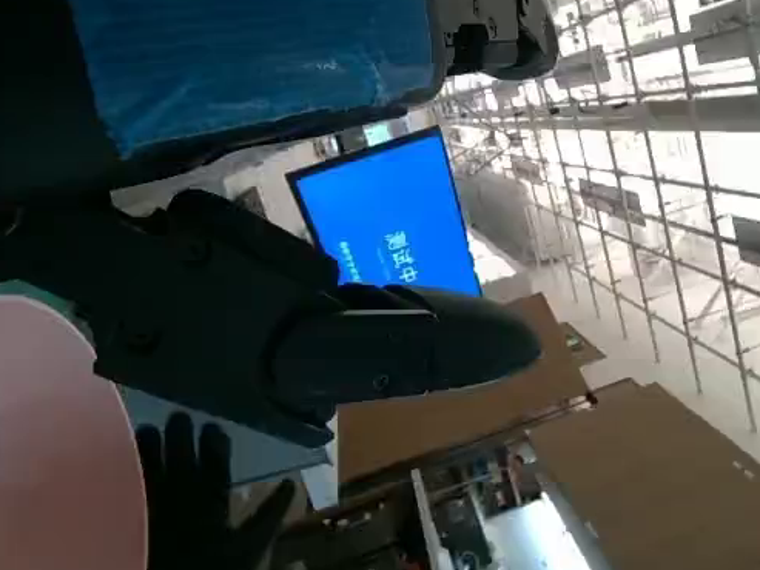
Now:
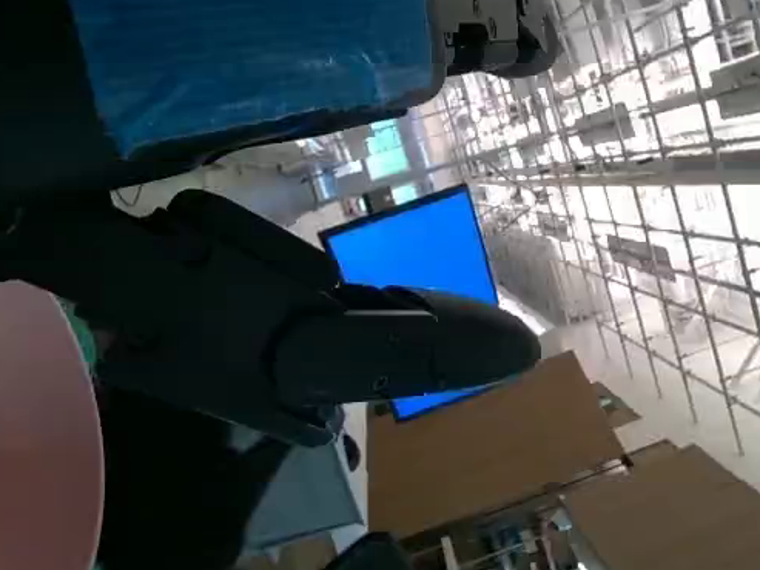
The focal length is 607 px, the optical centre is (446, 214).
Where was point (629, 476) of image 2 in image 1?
[593, 413]
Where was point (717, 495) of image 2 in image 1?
[675, 430]
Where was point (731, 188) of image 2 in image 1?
[704, 135]
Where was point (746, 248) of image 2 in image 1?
[716, 195]
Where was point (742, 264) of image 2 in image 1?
[710, 210]
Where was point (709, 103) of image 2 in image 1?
[687, 48]
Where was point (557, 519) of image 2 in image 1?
[522, 453]
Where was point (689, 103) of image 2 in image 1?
[667, 48]
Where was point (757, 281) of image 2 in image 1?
[724, 226]
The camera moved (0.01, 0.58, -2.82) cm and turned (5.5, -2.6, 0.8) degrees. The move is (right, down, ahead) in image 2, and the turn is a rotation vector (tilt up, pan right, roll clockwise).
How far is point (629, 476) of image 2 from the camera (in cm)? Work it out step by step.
Same point in image 1: (593, 413)
Lens distortion: small
Corrected for the turn = (593, 413) rotated by (-5.5, 2.6, -0.8) degrees = (632, 480)
Parallax in y = 480 - 476 = 4 px, too small to triangulate
Depth ≈ 371.9 cm
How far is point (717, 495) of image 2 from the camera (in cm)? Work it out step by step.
Same point in image 1: (675, 430)
Lens distortion: small
Corrected for the turn = (675, 430) rotated by (-5.5, 2.6, -0.8) degrees = (721, 499)
Parallax in x = 721 - 717 = 4 px, too small to triangulate
Depth ≈ 340.0 cm
